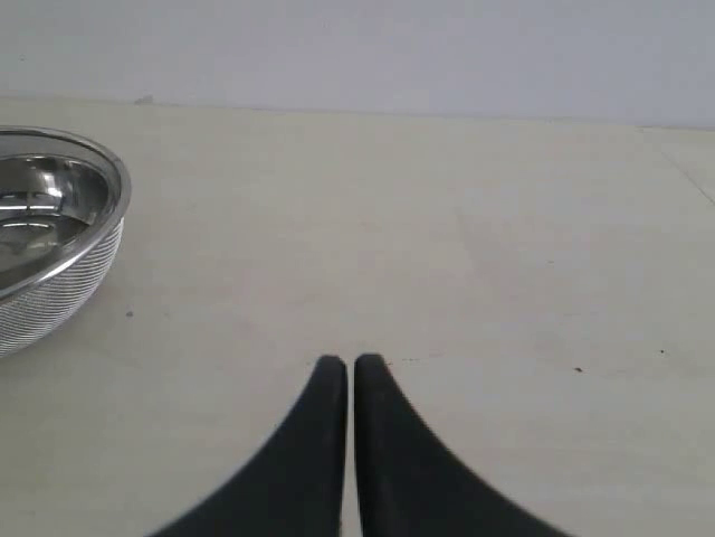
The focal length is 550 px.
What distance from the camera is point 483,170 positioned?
0.57 m

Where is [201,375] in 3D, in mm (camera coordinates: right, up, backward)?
(-93, -79, -334)

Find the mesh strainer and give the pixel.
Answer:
[56, 280]

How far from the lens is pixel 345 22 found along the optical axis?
0.61m

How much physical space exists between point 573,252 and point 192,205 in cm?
33.0

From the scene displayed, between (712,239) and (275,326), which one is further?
(712,239)

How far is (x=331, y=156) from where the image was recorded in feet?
1.91

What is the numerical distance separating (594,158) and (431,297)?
1.064 ft

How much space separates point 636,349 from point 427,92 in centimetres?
39.2

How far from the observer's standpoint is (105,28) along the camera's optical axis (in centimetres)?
60.5

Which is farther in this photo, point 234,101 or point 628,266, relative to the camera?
point 234,101

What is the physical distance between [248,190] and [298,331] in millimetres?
191

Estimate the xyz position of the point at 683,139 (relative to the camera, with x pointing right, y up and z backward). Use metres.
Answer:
(0.396, 0.127, -0.672)

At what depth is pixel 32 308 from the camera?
0.30 m

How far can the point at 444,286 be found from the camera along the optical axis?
0.42 metres

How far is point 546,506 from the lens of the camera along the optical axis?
0.28 meters

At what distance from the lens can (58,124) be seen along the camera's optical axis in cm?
59.1

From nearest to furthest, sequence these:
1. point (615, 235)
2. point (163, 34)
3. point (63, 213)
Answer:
point (63, 213) → point (615, 235) → point (163, 34)
